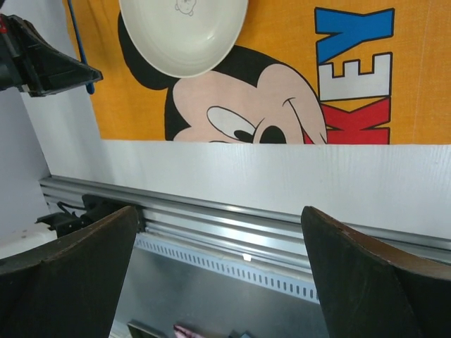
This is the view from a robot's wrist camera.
Input: left or right of the gripper, the cream plate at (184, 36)? Use a full sentence.
Output: Relative to the gripper, the cream plate is on the left.
Input: Going 6 inches along the direction the fingers point: short of the cream plate still? True or false?
Output: true
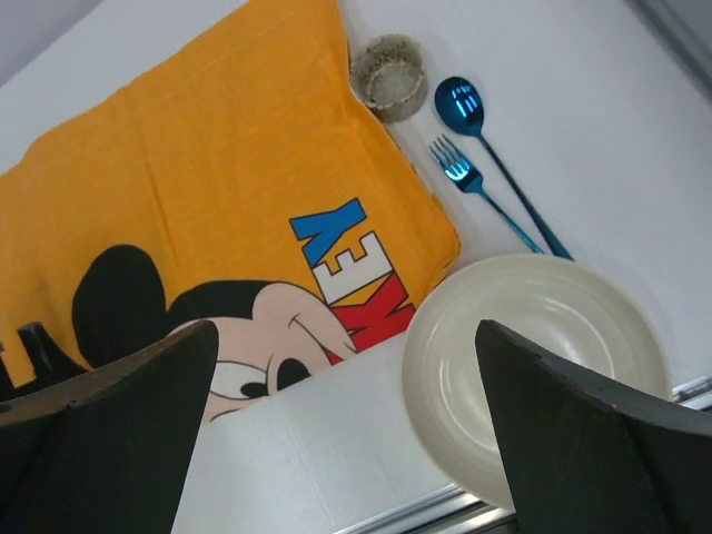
Input: left or right of the gripper, the plate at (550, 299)? Use a full sentence.
Output: Relative to the gripper, the plate is on the right.
Input: Going 14 inches along the direction the fingers point: short of the shiny blue metal fork still? True or false?
Output: false
